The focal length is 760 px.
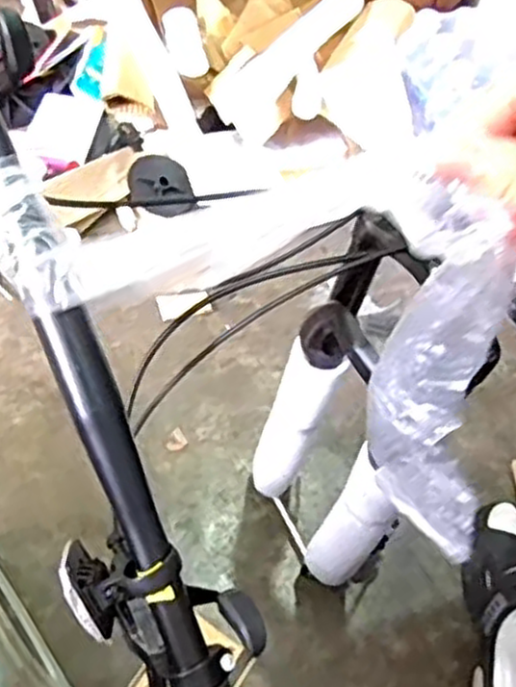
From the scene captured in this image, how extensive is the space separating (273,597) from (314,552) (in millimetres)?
87

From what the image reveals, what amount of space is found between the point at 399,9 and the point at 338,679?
1.019 meters

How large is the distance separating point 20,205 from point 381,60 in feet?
2.811

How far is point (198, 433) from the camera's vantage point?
94.8 centimetres

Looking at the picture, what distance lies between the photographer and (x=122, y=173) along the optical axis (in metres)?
1.122

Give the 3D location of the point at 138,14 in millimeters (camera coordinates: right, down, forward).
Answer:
(-191, -524, 1181)

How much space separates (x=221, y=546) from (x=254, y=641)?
448 mm

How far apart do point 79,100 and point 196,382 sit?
52.1 cm

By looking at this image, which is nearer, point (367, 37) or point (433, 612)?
point (433, 612)

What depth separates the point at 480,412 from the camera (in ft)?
3.318

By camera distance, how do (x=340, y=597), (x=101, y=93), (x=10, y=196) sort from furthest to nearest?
(x=101, y=93) → (x=340, y=597) → (x=10, y=196)

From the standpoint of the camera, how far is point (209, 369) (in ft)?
3.204

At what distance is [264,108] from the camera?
1.175 m

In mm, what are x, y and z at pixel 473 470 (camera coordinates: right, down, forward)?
(266, 156, 959)

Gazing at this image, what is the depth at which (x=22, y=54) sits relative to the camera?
0.440 metres

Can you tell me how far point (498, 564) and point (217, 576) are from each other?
0.302 meters

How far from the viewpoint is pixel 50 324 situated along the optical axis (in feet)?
1.417

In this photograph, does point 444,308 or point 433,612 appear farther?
point 433,612

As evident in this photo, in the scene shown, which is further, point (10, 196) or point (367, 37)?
point (367, 37)

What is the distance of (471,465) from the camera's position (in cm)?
96.2

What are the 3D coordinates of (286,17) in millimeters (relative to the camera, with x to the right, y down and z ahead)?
(47, -549, 1256)

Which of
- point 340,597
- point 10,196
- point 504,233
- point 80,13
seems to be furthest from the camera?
point 80,13

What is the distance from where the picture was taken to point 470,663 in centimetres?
86.6
